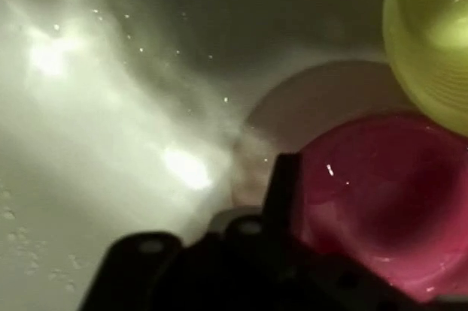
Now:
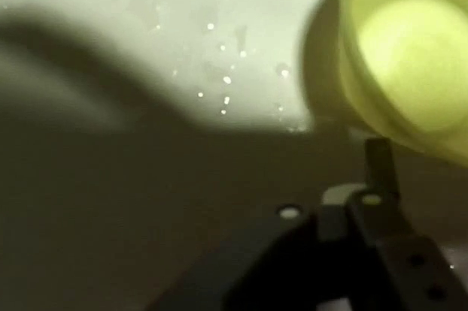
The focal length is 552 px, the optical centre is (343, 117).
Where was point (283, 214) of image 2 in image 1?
on the gripper
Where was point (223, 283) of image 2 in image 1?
on the gripper
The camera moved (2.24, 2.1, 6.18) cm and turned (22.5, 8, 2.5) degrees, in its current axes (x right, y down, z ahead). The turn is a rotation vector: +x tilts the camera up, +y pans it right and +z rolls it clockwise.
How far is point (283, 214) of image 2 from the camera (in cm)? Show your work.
Match in image 1: it moves with the camera, so can't triangulate
Depth by eye ≈ 11.8 cm
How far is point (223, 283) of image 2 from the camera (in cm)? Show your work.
Match in image 1: it moves with the camera, so can't triangulate
Depth by eye ≈ 9.7 cm
